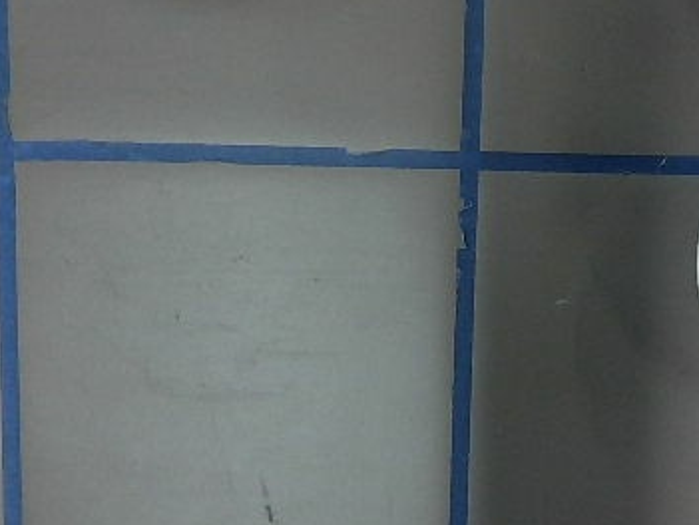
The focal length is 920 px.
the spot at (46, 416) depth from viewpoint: 525 mm
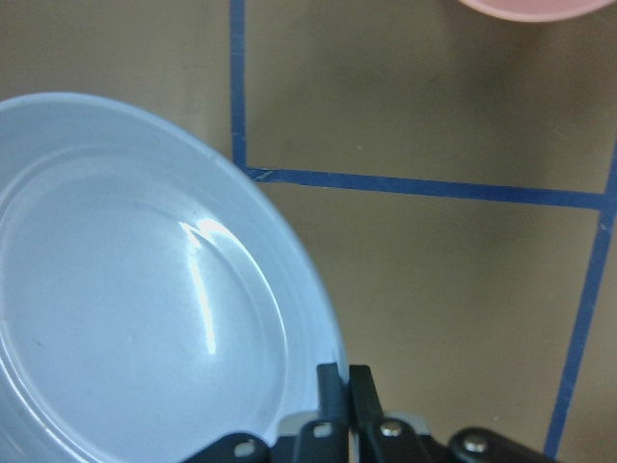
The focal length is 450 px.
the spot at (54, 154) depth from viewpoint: 168 mm
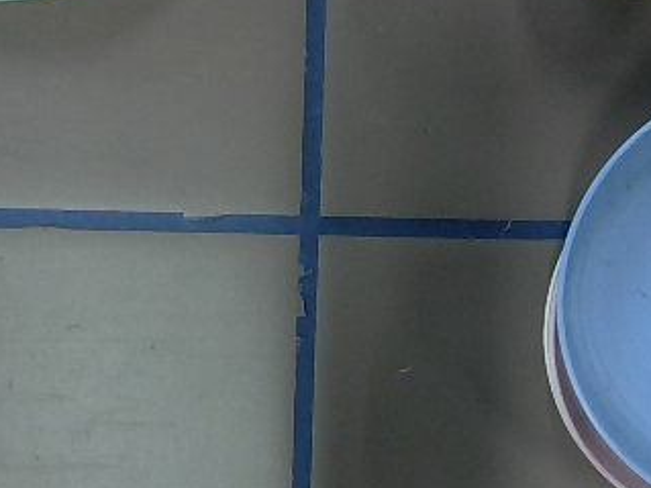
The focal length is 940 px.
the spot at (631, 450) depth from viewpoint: 478 mm
